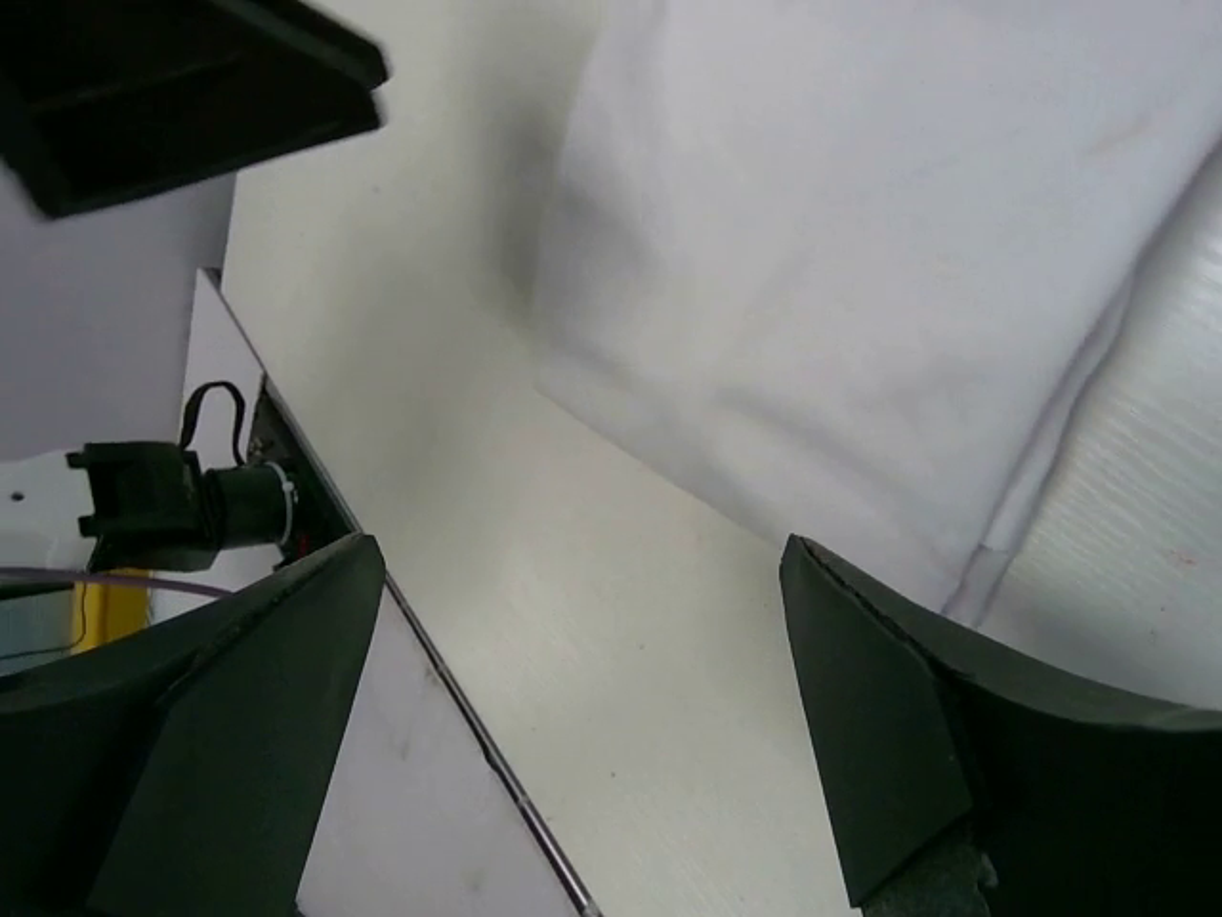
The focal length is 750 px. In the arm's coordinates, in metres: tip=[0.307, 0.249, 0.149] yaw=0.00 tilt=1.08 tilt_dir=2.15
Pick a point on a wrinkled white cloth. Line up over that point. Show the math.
Wrinkled white cloth: pixel (850, 228)
Spot straight below the gripper: (890, 505)
Error right in the image ≈ -0.015 m
Error up in the image ≈ 0.090 m
Image right, in the arm's axes = (cos(yaw), sin(yaw)) = (cos(0.00), sin(0.00)) = (1.000, 0.000)
Image up, in the arm's axes = (-sin(yaw), cos(yaw)) = (0.000, 1.000)
Move = error right × image right + error up × image up = -0.015 × (1.000, 0.000) + 0.090 × (0.000, 1.000) = (-0.015, 0.090) m
Target = tip + move = (0.307, 0.249) + (-0.015, 0.090) = (0.292, 0.339) m
Distance to move = √((-0.015)² + 0.090²) = 0.091 m
Lined up to begin with (within 0.02 m)? 0.091 ≥ 0.02, so no
